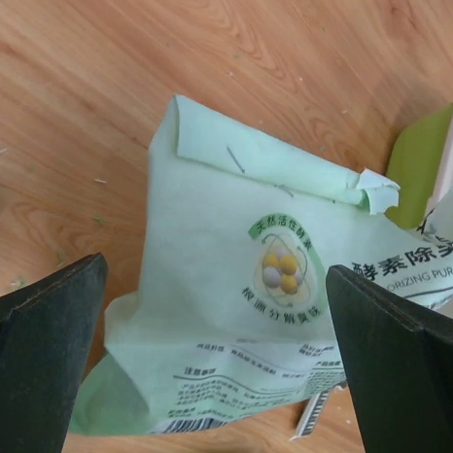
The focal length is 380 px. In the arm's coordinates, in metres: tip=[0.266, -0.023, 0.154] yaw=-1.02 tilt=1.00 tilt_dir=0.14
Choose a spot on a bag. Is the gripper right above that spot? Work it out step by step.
Bag: pixel (221, 210)
Spot straight below the gripper: (203, 268)
Gap right in the image ≈ 0.004 m
Gap up in the image ≈ 0.024 m
Image right, in the arm's axes = (cos(yaw), sin(yaw)) = (cos(-1.02), sin(-1.02)) = (0.523, -0.852)
Image up, in the arm's axes = (-sin(yaw), cos(yaw)) = (0.852, 0.523)
Move = gap right × image right + gap up × image up = 0.004 × (0.523, -0.852) + 0.024 × (0.852, 0.523) = (0.023, 0.009) m
Goal = tip + move = (0.266, -0.023) + (0.023, 0.009) = (0.289, -0.014) m
Length of the move = √(0.023² + 0.009²) = 0.025 m
Lined up (within 0.02 m)? 0.025 ≥ 0.02, so no
